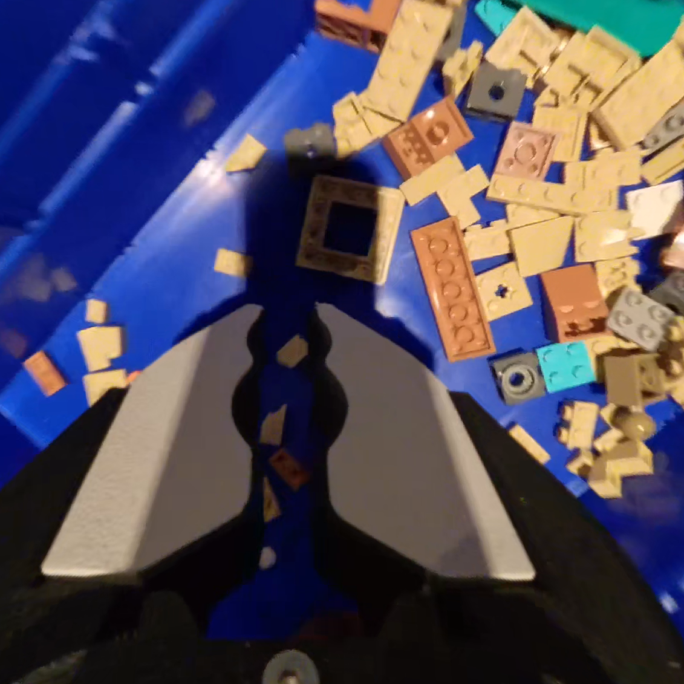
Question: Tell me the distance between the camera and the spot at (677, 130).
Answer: ~16.6 cm

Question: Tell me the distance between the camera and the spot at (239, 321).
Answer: ~11.3 cm

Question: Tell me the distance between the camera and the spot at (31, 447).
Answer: ~17.8 cm

